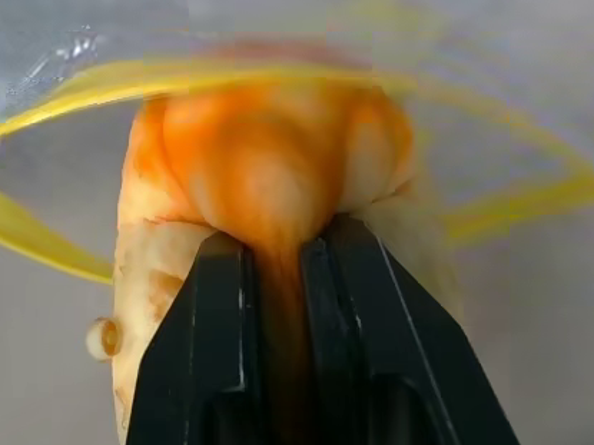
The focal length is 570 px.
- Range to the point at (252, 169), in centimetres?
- 8.3cm from the camera.
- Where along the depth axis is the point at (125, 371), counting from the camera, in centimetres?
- Maybe 8.7cm.
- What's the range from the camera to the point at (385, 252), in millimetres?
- Depth: 79mm.
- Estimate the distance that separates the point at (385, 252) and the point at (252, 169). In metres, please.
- That's roughly 0.022m.
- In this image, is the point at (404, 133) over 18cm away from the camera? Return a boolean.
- False
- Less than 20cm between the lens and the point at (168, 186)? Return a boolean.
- True
